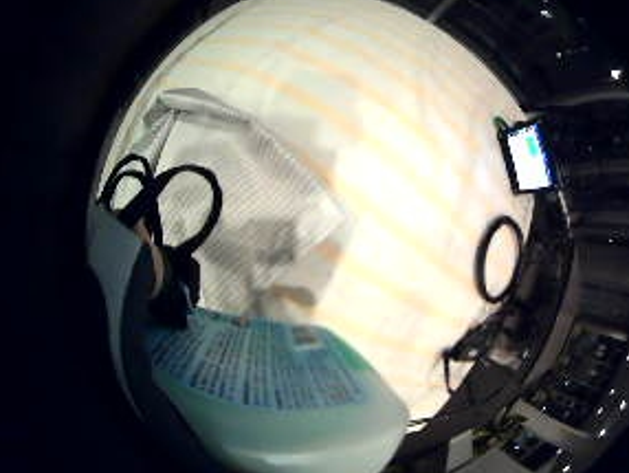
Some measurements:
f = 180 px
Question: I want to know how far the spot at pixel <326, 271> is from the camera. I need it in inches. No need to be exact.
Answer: 7in

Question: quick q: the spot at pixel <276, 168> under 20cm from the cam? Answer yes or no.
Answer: yes

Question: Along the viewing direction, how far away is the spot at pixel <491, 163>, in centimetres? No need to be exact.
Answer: 18cm

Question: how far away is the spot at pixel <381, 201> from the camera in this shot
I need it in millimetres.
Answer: 182mm

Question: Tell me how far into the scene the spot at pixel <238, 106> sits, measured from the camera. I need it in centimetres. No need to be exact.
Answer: 17cm

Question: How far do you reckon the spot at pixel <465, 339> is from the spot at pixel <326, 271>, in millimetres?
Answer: 266mm

